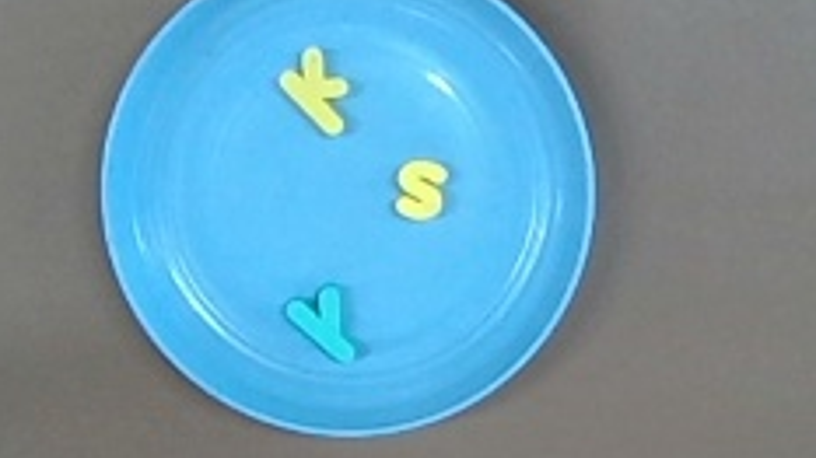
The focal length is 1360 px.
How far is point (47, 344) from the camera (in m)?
0.577
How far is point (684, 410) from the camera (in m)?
0.573
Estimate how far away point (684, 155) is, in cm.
56.1
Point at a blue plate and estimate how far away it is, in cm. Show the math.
Location: (351, 263)
Edge pixels: (103, 192), (593, 192)
Size in the image = 593 − 103 = 490 px
Physical size ≈ 19.7 cm
Distance = focal length × physical size / size in the image = 1360 × 19.7 / 490 = 54.7 cm
